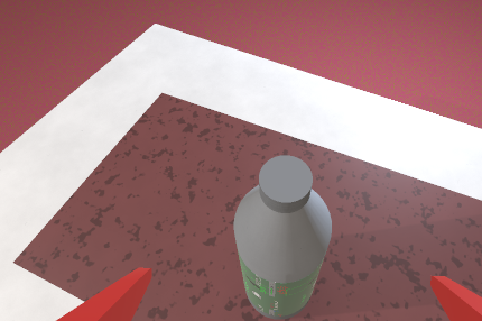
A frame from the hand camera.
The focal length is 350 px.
In the pointing direction, the distance still to close between the jaws and the bottle is 0.08 m.
The arm's lateral step to align the jaws with the surface at (36, 196) is 0.28 m to the left.
The approach depth from the fingertips to the surface at (36, 196) is about 0.27 m.
